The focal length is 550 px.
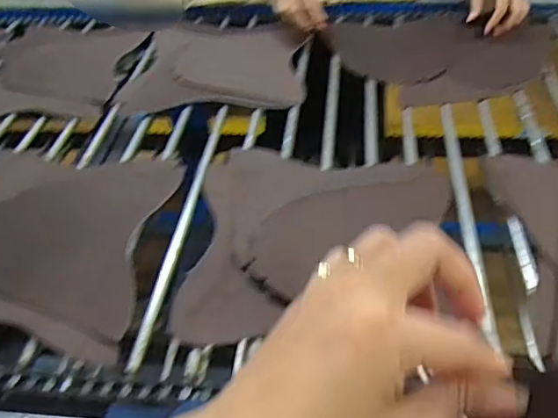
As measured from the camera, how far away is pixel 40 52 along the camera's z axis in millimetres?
1034

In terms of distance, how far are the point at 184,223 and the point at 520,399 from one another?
507 mm

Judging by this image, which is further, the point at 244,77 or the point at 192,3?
the point at 192,3

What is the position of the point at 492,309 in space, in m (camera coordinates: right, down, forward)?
(0.217, 0.102, 0.553)

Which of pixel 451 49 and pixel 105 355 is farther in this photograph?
pixel 451 49

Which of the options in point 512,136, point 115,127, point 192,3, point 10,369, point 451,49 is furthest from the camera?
point 192,3

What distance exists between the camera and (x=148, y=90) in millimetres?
907

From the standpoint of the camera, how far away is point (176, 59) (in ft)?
3.138

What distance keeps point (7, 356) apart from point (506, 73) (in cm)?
81.0

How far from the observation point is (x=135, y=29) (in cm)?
115.2

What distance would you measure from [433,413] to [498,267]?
447 mm

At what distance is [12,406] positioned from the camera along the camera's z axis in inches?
20.63

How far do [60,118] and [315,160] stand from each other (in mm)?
431

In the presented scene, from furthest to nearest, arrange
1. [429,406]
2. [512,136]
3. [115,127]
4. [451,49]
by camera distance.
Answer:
[451,49], [115,127], [512,136], [429,406]

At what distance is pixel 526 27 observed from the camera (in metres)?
0.983

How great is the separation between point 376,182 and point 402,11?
1.687ft

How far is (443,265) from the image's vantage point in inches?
8.54

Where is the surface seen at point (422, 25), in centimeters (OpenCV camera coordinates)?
(27.3, -34.9, 103.7)

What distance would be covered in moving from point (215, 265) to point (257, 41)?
53.0cm

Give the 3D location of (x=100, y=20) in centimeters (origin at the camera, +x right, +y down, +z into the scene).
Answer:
(-39.1, -41.3, 119.9)

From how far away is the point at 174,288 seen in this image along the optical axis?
59.9cm

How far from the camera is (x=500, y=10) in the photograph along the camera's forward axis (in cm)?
93.3

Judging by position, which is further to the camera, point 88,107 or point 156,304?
point 88,107
